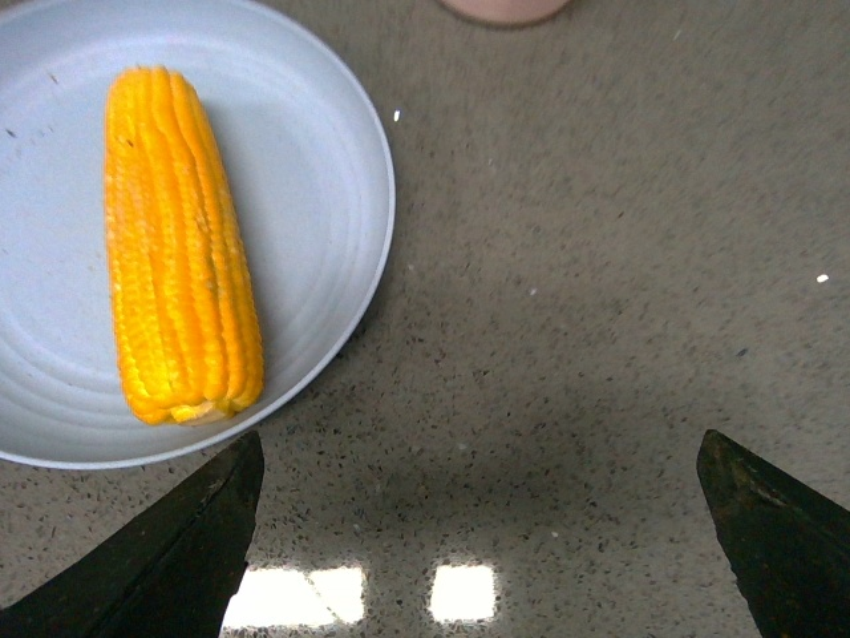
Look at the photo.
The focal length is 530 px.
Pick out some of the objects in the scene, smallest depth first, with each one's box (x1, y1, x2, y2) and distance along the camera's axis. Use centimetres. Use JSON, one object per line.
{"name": "yellow corn cob", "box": [105, 66, 263, 424], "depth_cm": 18.5}
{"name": "light gray plate", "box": [0, 0, 394, 469], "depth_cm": 25.8}

